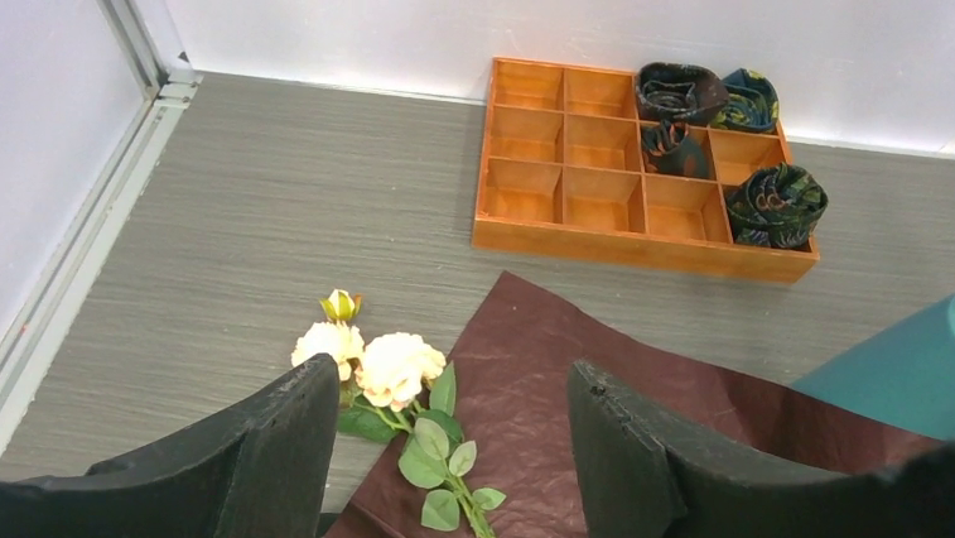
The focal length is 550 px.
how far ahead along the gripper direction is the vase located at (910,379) 95 mm.
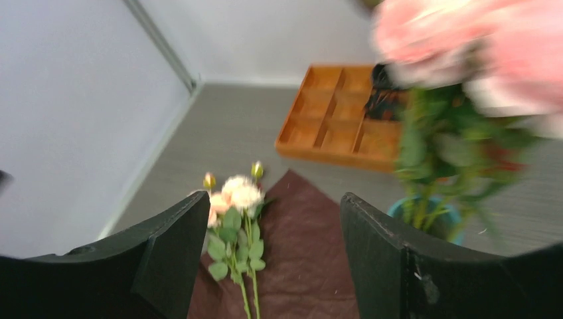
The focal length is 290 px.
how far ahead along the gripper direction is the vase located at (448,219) 60 mm.
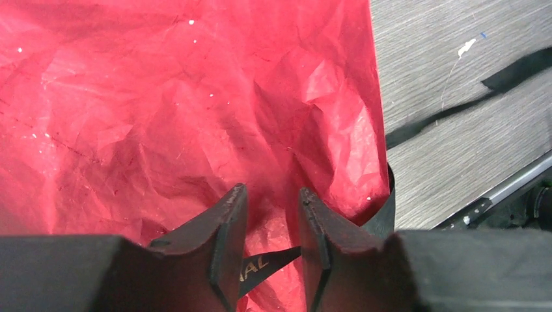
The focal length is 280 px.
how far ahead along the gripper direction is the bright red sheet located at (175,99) 42 mm.
